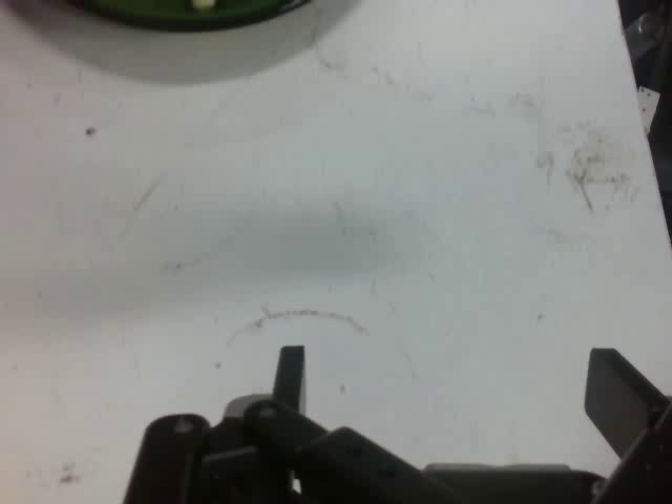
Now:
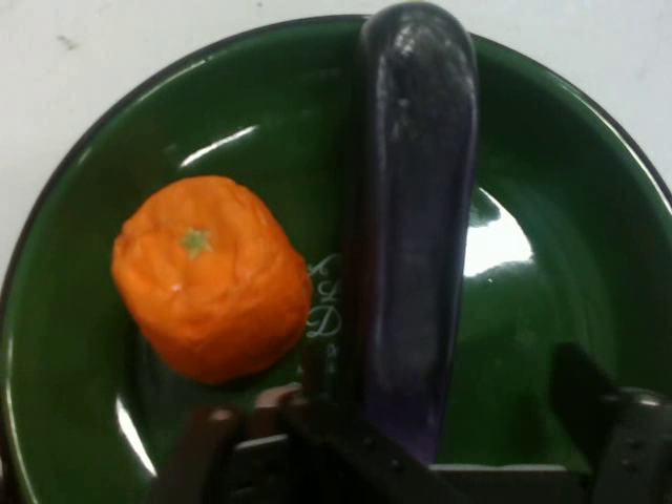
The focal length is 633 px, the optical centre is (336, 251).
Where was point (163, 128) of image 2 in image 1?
out of view
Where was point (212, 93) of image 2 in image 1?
out of view
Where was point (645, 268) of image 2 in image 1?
out of view
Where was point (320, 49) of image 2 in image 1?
out of view
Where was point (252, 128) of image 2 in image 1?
out of view
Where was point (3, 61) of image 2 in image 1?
out of view
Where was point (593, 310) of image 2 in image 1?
out of view
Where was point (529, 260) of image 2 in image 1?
out of view
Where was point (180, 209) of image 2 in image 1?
out of view
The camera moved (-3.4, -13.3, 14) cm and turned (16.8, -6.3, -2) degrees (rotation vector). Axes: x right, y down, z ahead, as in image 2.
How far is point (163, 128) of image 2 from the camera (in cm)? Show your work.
Match in image 1: out of view, so can't triangulate
Depth ≈ 22.9 cm
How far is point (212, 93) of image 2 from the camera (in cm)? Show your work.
Match in image 1: out of view, so can't triangulate
Depth ≈ 23.1 cm
